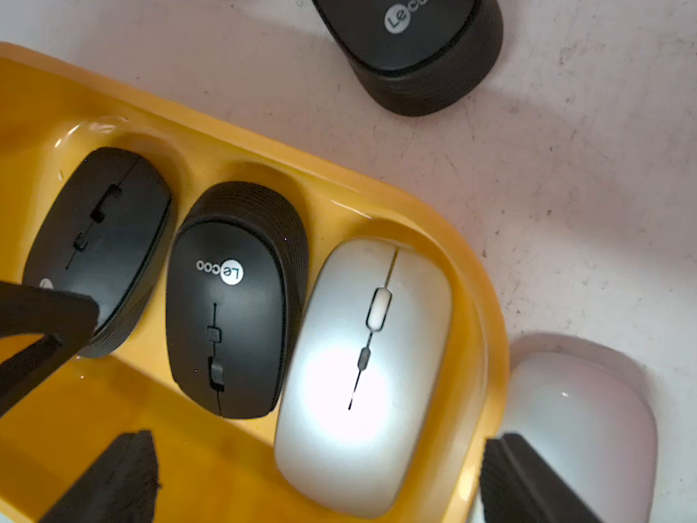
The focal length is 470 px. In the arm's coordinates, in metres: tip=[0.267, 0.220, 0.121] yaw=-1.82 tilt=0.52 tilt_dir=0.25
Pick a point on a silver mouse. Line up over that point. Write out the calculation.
Silver mouse: at (360, 392)
Where the gripper would land: (393, 336)
Error right in the image ≈ -0.012 m
Error up in the image ≈ -0.022 m
Image right, in the arm's axes = (cos(yaw), sin(yaw)) = (cos(-1.82), sin(-1.82)) = (-0.247, -0.969)
Image up, in the arm's axes = (-sin(yaw), cos(yaw)) = (0.969, -0.247)
Move = error right × image right + error up × image up = -0.012 × (-0.247, -0.969) + (-0.022) × (0.969, -0.247) = (-0.018, 0.017) m
Goal = tip + move = (0.267, 0.220) + (-0.018, 0.017) = (0.249, 0.237) m
Length of the move = √((-0.018)² + 0.017²) = 0.025 m
Lined up already (within 0.02 m)? 0.025 ≥ 0.02, so no
